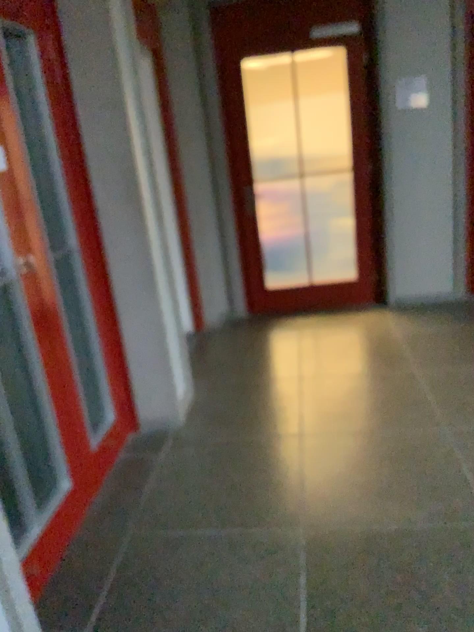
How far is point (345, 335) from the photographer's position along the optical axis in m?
3.92

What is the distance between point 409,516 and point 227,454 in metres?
0.90

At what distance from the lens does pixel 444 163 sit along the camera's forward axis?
13.4 feet

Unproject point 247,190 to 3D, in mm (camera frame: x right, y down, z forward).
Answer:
(89, -962, 4367)

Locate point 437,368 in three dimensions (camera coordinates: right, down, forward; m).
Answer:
(1.20, 0.35, 3.21)

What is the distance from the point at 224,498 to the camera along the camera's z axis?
7.46 feet

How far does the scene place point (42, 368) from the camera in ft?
6.84

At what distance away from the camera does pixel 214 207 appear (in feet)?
14.4

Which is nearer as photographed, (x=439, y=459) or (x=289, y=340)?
(x=439, y=459)

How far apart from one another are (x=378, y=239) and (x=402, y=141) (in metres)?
0.78

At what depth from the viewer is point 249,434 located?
275 centimetres

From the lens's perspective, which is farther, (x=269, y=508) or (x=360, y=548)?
(x=269, y=508)

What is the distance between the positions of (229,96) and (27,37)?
222 centimetres

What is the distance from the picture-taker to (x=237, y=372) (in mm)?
3498

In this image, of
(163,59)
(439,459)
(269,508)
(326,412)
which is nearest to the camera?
(269,508)

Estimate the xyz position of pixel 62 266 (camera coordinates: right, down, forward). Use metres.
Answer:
(-0.72, -0.18, 2.25)

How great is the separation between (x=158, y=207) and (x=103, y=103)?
56 centimetres

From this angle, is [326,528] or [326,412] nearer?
[326,528]

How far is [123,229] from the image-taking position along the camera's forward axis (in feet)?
8.58

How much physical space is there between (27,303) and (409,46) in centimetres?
334

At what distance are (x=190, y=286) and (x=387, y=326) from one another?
5.10ft

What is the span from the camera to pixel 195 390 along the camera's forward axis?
3305 millimetres

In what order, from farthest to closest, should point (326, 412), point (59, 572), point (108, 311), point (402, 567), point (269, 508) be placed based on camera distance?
point (326, 412) → point (108, 311) → point (269, 508) → point (59, 572) → point (402, 567)
